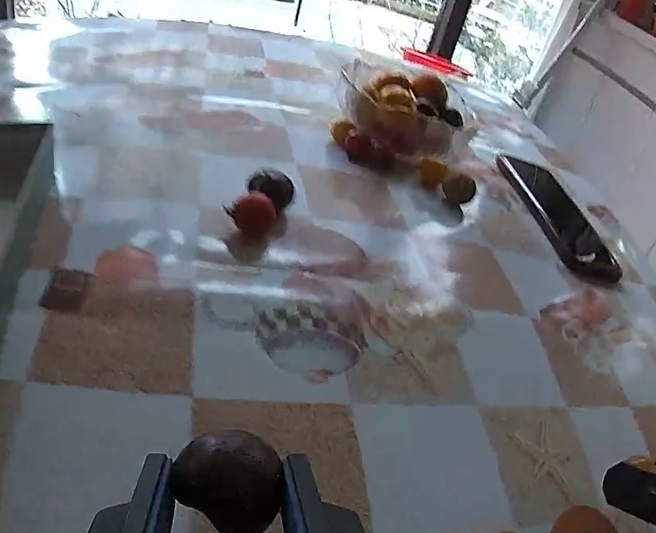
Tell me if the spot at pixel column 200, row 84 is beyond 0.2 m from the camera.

yep

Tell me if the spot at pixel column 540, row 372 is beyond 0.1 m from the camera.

yep

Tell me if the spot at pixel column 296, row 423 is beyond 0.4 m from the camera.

nope

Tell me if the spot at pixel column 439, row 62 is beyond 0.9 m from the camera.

yep

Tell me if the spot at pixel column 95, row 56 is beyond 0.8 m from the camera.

nope

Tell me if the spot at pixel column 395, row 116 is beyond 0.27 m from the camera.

yep

